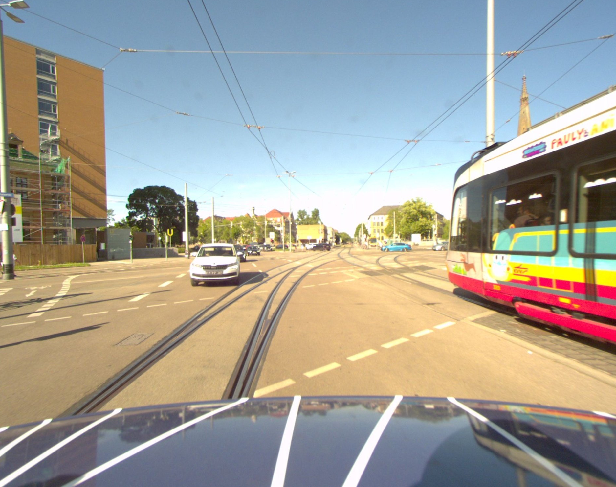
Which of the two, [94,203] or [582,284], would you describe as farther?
[94,203]

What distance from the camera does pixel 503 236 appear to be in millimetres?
5427

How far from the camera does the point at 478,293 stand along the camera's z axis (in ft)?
20.9

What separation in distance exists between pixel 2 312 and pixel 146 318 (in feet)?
15.9

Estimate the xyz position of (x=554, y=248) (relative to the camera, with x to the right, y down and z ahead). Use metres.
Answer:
(3.56, 0.08, 4.47)

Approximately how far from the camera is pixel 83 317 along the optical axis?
7.28 metres

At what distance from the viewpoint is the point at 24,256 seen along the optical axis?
1076 inches

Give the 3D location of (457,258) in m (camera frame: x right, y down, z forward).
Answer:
(3.65, 0.37, 7.50)

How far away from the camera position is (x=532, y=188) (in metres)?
4.90

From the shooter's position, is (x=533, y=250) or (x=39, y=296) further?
(x=39, y=296)

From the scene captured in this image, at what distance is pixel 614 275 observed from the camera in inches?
144

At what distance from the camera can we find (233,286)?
38.9ft

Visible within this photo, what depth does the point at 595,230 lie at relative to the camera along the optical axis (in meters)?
3.93

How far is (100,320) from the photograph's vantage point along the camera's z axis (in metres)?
6.91

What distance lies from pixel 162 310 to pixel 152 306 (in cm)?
74

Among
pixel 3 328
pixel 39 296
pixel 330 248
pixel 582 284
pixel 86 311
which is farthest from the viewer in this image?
pixel 330 248

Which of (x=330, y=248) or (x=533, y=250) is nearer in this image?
(x=533, y=250)

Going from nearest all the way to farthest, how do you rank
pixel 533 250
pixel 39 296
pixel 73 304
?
pixel 533 250
pixel 73 304
pixel 39 296

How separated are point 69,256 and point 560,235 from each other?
39.1 metres

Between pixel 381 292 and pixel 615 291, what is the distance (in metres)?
6.34

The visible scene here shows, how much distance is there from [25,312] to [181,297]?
13.3 ft

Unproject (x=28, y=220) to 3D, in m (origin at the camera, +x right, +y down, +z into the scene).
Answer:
(-30.15, -2.43, 31.02)

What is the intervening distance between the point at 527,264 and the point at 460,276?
2.36 m
